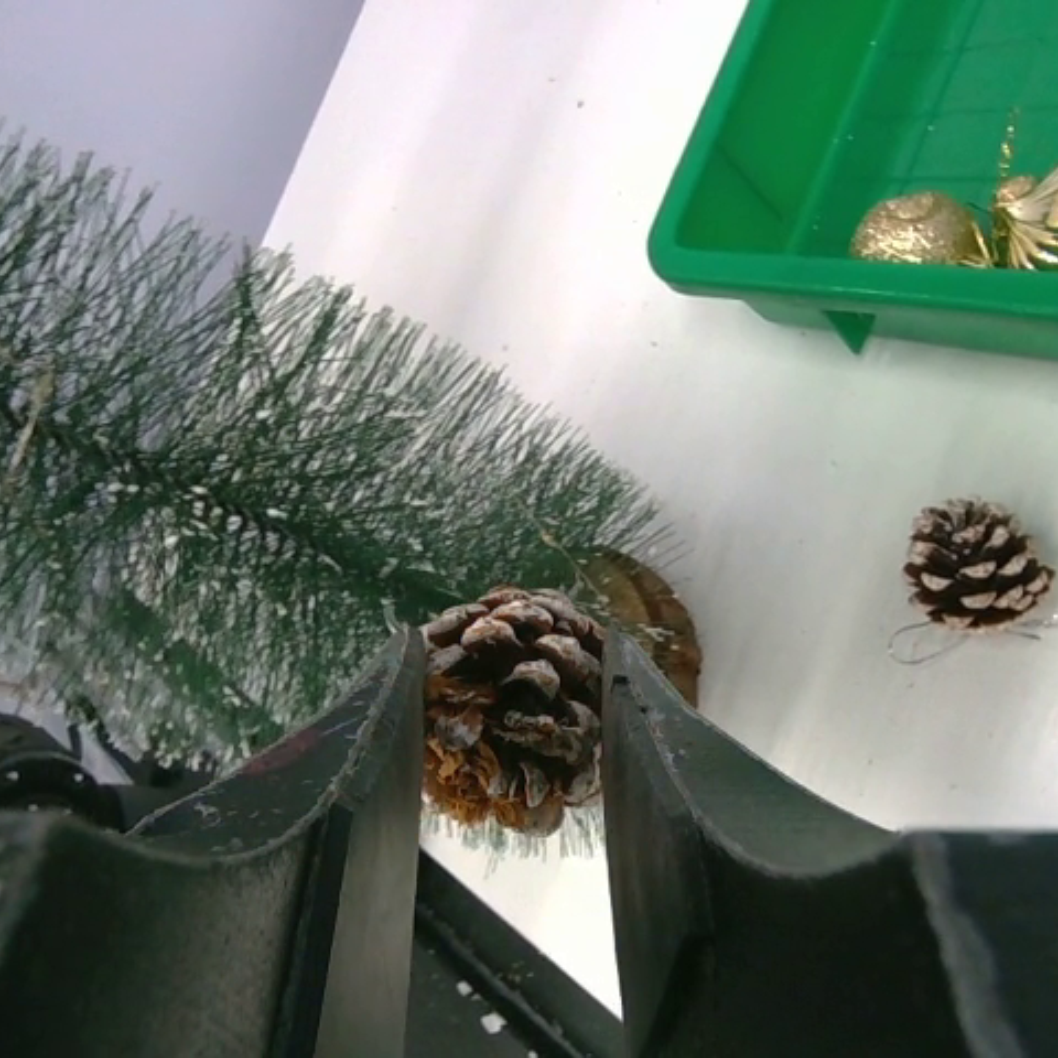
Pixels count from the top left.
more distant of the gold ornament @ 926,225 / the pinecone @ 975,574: The gold ornament.
